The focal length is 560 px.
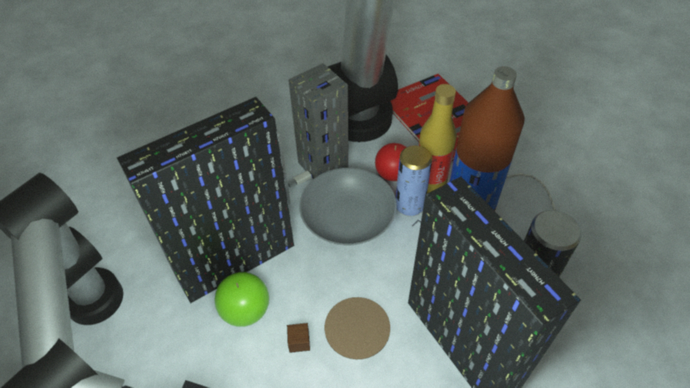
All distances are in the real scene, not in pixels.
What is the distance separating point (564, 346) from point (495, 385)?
0.179 metres

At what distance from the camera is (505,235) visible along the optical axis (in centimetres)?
62.9

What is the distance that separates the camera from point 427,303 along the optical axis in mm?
815

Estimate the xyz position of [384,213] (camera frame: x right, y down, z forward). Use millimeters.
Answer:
(70, 34, 978)

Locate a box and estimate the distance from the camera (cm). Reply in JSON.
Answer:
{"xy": [319, 119], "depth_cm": 91.9}

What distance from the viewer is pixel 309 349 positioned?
834 millimetres

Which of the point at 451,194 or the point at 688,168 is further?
the point at 688,168

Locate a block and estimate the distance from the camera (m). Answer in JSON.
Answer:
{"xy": [298, 337], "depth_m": 0.820}

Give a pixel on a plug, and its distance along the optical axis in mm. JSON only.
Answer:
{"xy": [299, 178], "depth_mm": 1036}

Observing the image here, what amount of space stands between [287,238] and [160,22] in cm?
75.2

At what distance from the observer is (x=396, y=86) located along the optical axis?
1.054 m

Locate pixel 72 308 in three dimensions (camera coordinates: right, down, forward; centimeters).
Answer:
(-41.6, 17.5, 85.1)

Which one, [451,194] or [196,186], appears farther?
[196,186]

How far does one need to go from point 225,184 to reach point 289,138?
1.255 feet

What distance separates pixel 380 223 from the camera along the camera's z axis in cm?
96.9

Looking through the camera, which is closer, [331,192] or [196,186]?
[196,186]

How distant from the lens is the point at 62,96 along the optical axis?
120.4cm

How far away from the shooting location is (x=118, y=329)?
34.08 inches

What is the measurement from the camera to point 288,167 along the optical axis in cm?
107.0

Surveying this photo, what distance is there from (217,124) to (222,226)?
16.7 cm
